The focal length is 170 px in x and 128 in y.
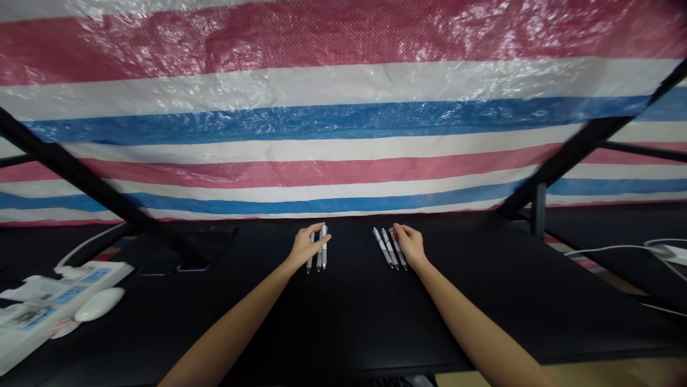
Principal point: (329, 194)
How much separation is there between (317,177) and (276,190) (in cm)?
10.5

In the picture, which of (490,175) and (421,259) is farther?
(490,175)

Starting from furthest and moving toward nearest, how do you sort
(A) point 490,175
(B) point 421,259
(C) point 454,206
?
(C) point 454,206
(A) point 490,175
(B) point 421,259

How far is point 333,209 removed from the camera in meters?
0.45

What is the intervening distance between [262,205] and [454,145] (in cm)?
46.1

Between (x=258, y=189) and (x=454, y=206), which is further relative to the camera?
(x=454, y=206)

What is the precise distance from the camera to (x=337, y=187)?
389mm

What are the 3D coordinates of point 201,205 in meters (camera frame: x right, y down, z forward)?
(-0.338, 0.039, 0.446)

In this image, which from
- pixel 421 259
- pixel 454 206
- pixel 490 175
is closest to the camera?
pixel 421 259

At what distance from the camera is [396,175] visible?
1.244 feet

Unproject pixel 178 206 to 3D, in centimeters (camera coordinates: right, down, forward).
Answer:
(-42.5, 4.7, 47.5)

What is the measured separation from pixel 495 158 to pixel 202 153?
63.2 centimetres

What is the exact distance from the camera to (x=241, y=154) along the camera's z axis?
34.6 cm

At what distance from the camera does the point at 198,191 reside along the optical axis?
1.298ft

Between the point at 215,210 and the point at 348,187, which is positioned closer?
the point at 348,187

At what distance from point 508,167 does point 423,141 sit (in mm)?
289

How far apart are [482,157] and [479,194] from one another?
19.2cm

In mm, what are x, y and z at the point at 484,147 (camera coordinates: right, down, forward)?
(313, -124, 342)

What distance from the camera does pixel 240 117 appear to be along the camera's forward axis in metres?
0.28

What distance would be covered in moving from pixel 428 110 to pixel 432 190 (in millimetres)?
246

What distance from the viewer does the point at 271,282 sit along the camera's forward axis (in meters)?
0.31

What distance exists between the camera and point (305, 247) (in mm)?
379

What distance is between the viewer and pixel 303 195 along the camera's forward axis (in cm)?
40.0
